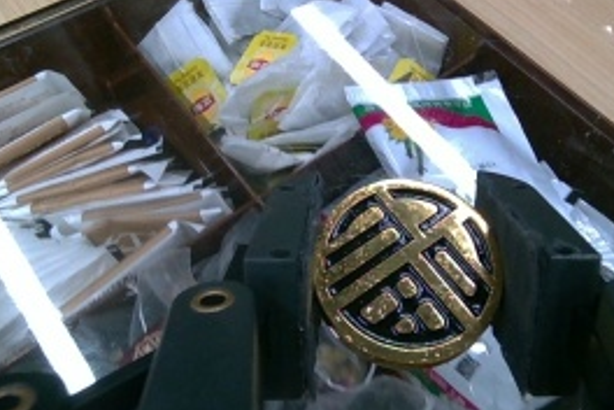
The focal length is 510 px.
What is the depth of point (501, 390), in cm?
16.6
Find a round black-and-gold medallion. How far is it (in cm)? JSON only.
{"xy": [405, 273], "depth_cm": 8.9}
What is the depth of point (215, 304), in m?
0.069
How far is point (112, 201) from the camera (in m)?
0.189
